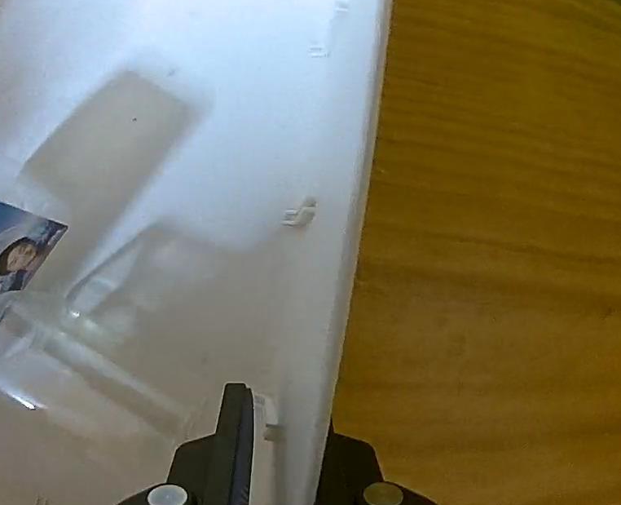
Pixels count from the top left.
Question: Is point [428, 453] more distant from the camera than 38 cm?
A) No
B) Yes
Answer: A) No

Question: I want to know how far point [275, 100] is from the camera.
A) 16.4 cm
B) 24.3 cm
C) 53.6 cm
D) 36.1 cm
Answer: A) 16.4 cm

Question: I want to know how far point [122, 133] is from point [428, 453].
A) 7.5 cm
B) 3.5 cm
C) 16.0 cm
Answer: C) 16.0 cm

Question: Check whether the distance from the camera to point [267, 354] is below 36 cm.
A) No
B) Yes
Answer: B) Yes

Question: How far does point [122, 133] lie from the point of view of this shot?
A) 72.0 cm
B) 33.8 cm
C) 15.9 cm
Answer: C) 15.9 cm

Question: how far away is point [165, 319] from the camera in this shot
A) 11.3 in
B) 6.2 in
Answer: B) 6.2 in

